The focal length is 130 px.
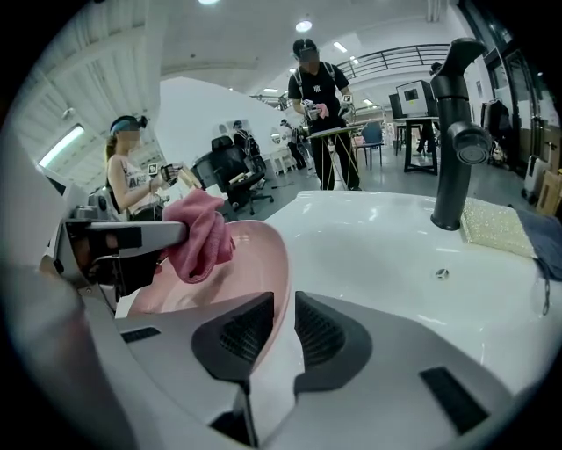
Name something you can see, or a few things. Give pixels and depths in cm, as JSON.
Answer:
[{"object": "sink", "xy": [395, 255], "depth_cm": 13.2}, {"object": "plate", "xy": [251, 255], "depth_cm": 16.9}]

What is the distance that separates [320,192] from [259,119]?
4.234 metres

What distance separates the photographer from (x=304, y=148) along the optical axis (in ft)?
11.229

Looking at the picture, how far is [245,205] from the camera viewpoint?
6.883 feet

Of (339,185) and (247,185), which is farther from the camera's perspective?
(247,185)

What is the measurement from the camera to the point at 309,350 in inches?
2.99

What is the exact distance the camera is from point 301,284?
16.3 centimetres

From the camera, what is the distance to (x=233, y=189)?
1.621m

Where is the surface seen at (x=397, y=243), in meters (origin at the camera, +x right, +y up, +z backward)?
(0.144, -0.021, -0.139)

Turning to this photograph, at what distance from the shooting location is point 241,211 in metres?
1.962

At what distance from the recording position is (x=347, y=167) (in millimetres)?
1187

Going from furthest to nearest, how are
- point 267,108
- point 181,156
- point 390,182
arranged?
point 267,108 > point 181,156 > point 390,182

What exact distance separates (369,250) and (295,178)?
9.426 feet

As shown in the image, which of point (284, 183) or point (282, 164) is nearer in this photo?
point (284, 183)

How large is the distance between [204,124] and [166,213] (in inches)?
129.33

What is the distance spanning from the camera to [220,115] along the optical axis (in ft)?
7.722

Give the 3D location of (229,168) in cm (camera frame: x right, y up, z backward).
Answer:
(-79.9, 86.3, -177.7)

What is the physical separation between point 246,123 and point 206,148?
4.609 feet
